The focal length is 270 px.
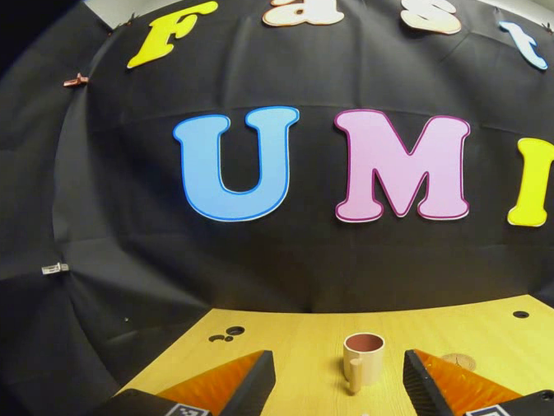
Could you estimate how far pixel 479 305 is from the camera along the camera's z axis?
590 mm

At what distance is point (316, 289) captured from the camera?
70.0 centimetres

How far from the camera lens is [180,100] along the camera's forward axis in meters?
0.678

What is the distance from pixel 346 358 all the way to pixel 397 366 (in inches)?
5.45

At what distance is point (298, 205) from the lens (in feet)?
2.185

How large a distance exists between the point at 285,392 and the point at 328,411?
96mm

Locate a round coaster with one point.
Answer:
[461,362]

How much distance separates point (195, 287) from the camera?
75.5cm

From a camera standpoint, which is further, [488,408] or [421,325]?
[421,325]

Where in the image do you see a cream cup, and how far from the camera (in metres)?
(362,359), 0.363 metres

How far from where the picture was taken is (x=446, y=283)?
1.983 feet

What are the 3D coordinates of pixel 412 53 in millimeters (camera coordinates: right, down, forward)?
(322, -495, 536)

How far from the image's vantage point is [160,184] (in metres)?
0.718

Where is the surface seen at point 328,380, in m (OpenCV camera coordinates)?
(0.080, 0.378, 0.401)

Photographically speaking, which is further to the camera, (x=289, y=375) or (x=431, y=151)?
(x=431, y=151)

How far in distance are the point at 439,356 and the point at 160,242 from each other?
811 mm

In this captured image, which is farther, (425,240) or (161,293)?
(161,293)

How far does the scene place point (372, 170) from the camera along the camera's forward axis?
0.609 metres

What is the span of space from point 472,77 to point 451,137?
0.230 metres
